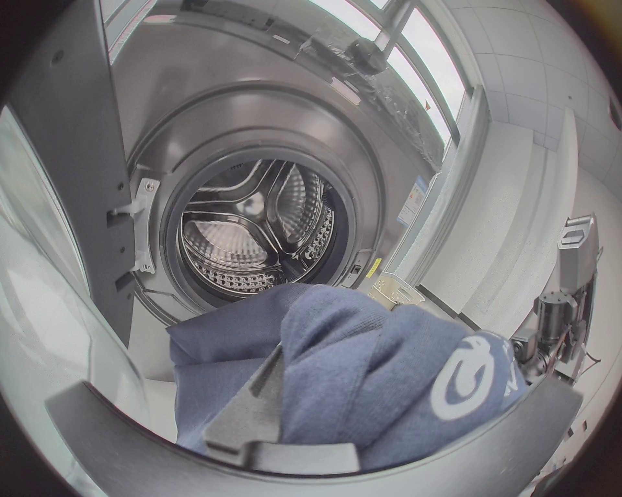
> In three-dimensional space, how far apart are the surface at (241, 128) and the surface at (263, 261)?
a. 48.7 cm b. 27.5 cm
a
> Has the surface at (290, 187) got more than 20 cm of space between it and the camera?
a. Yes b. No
a
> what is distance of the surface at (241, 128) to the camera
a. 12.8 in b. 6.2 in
b
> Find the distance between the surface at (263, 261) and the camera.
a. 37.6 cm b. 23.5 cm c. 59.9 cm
c
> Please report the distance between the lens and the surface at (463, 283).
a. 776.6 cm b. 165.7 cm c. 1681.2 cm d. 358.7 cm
b
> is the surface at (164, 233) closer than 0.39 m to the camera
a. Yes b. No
a
